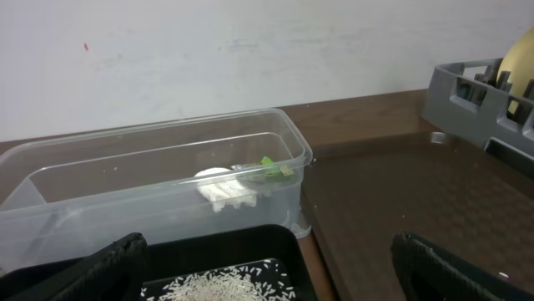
Suppose you drive the end effector forward by 30 cm. Would you still come up short of the white tissue?
Answer: No.
Do we move right or left to line up with the white tissue? Tell me briefly.
Answer: Horizontally, the white tissue is offset from the gripper to the left.
